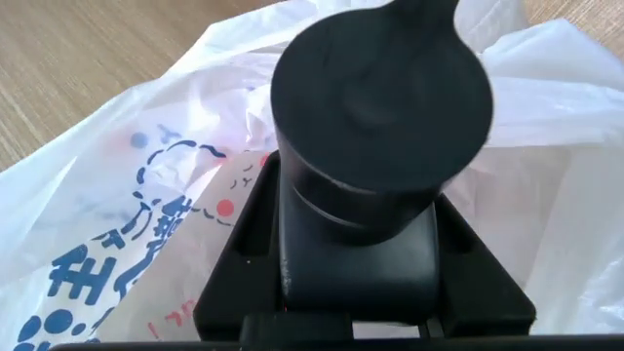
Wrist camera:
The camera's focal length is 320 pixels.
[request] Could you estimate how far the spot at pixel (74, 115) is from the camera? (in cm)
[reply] 24.7
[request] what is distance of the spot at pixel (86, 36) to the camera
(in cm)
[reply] 27.7
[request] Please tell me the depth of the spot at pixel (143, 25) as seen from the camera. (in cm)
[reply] 28.6
